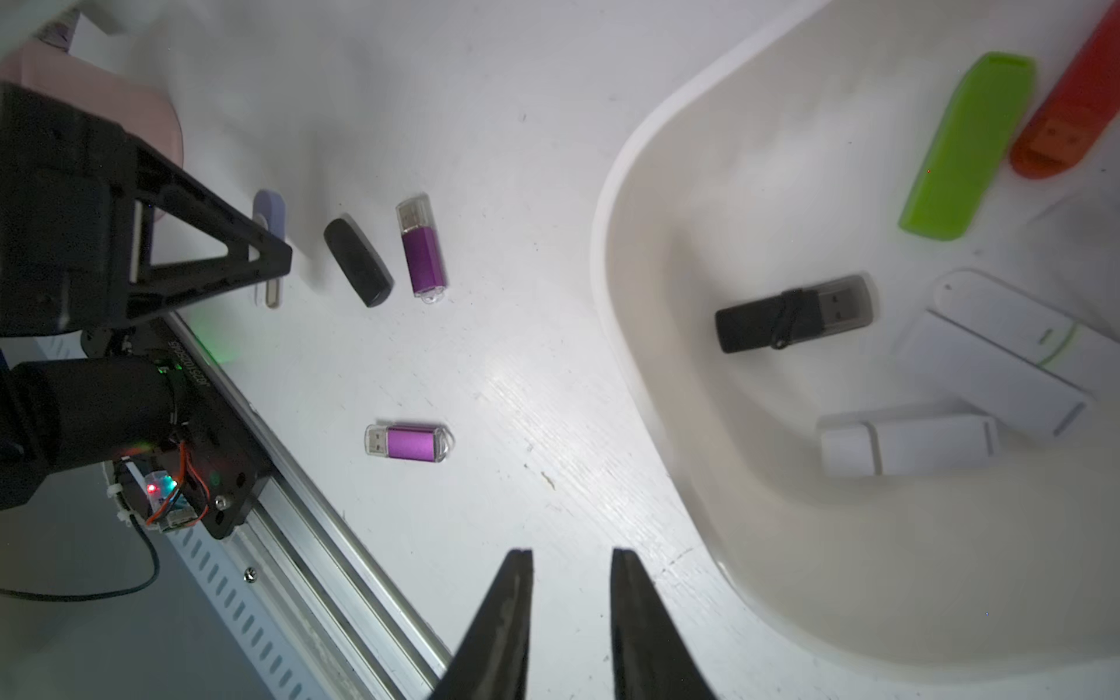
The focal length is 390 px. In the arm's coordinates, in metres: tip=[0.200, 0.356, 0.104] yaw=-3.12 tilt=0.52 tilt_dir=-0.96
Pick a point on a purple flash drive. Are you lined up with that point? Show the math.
Purple flash drive: at (414, 210)
Going straight down, the gripper lands at: (624, 456)
Offset right in the image ≈ -0.110 m
Offset up in the image ≈ 0.113 m
Image right, in the arm's axes = (cos(yaw), sin(yaw)) = (cos(-3.12), sin(-3.12)) = (-1.000, -0.022)
Image up, in the arm's axes = (-sin(yaw), cos(yaw)) = (0.022, -1.000)
Move = offset right × image right + offset up × image up = -0.110 × (-1.000, -0.022) + 0.113 × (0.022, -1.000) = (0.112, -0.111) m
New position = tip + move = (0.200, 0.356) + (0.112, -0.111) = (0.312, 0.245) m
Length of the move = √(0.112² + (-0.111)²) = 0.158 m
Lined up (within 0.02 m)? 0.158 ≥ 0.02, so no
